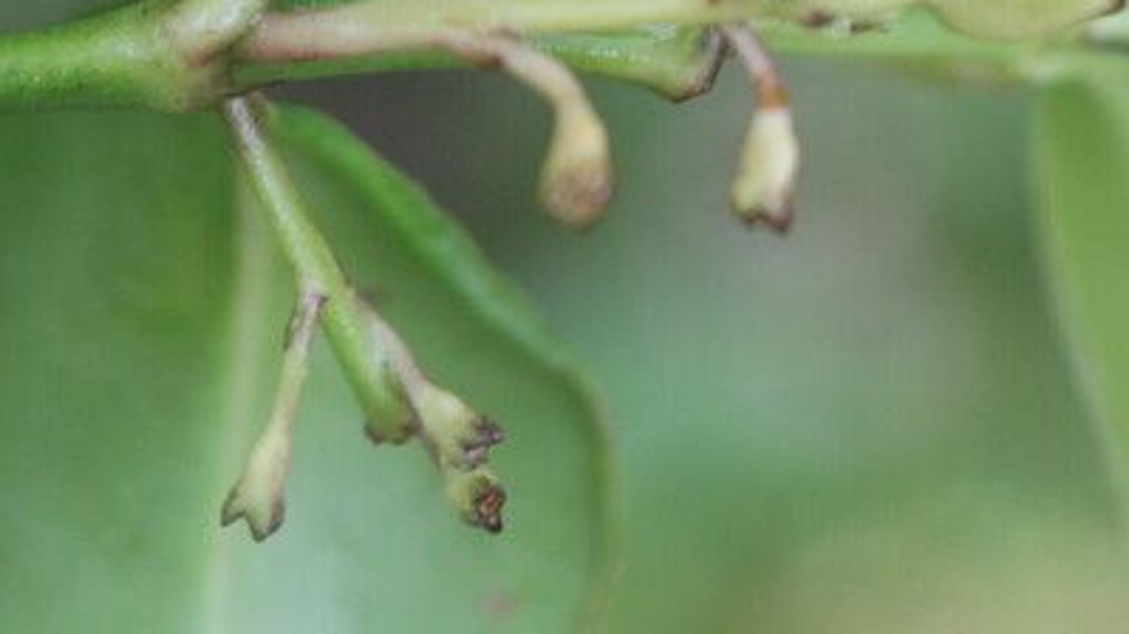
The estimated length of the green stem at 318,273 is 0.015 m.
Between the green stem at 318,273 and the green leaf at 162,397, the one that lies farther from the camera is the green leaf.
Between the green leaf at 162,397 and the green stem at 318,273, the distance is 0.034 m.
